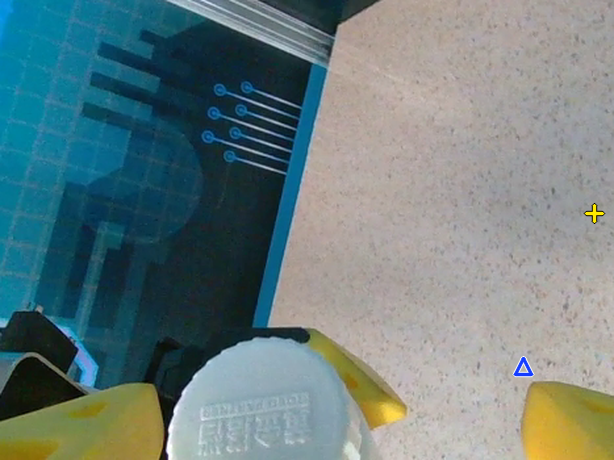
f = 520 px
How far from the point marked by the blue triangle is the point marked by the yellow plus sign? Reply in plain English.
Going straight from the point marked by the yellow plus sign to the point marked by the blue triangle covers 115 mm.
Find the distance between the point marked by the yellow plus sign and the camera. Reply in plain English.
The camera depth at the point marked by the yellow plus sign is 330 mm.
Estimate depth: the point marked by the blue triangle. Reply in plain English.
The camera's distance to the point marked by the blue triangle comes out to 352 mm.
